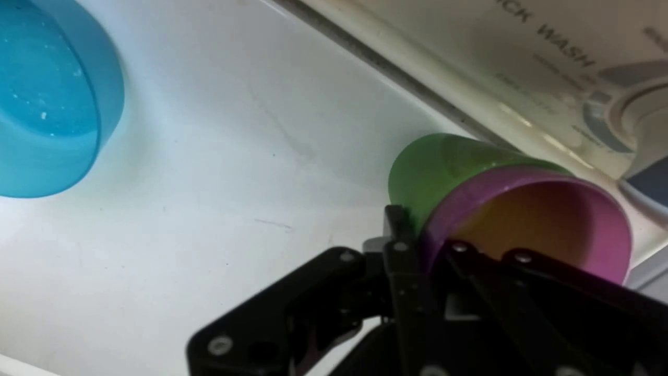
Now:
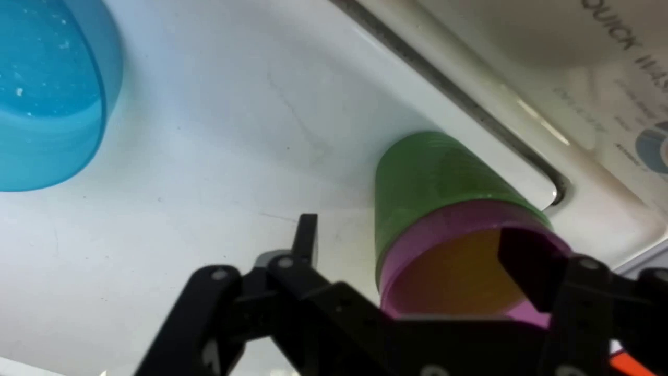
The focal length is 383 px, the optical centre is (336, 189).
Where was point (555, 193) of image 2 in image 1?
hidden
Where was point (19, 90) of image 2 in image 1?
[43, 114]
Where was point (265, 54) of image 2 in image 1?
[245, 69]
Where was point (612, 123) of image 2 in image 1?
[558, 105]
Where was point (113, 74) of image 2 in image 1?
[112, 93]
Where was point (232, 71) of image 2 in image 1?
[217, 86]
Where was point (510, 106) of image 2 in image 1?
[482, 103]
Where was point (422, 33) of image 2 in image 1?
[384, 39]
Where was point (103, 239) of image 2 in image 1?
[118, 248]
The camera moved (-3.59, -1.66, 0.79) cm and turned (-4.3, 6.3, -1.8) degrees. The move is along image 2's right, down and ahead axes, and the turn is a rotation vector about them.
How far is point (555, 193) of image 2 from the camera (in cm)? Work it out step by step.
Same point in image 1: hidden, so can't triangulate
Estimated depth ~ 24.7 cm
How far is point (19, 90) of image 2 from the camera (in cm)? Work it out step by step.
Same point in image 1: (43, 114)
Lens distortion: small
With the camera's turn undone = (43, 114) rotated by (4.3, -6.3, 1.8) degrees = (-34, 63)
Shift in x = -34 - 19 = -53 px
Pixels from centre = -34 - 336 = -370 px
Depth = (focal length * move right - pixels from centre * move ahead) / shift = (383 * (-3.59) - (-370) * 0.79) / (-53) = (-1374.97 - (-292.3)) / (-53) = -1082.67 / (-53) = 20.4 cm
